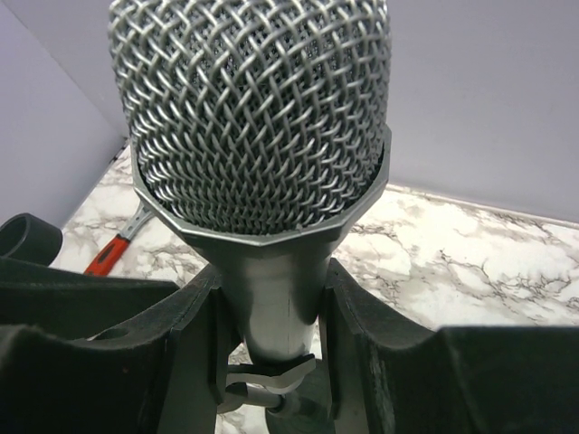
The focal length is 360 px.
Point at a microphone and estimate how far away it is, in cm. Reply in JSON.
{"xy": [254, 99], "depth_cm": 5.5}
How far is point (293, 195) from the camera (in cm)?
6.8
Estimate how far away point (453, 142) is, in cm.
43.7
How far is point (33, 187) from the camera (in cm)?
64.6
